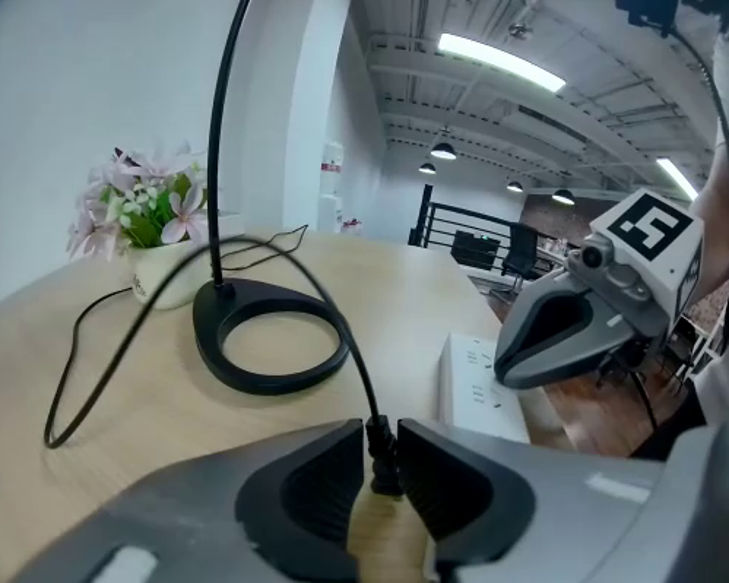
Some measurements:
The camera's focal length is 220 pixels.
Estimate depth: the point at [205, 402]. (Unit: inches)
About 5.3in.
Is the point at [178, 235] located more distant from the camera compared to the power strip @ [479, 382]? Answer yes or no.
Yes.
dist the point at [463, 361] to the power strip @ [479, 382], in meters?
About 0.024m.
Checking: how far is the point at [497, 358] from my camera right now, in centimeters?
About 14.7cm.
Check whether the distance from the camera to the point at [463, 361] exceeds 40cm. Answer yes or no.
No.
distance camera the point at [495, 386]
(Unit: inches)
About 5.8in.
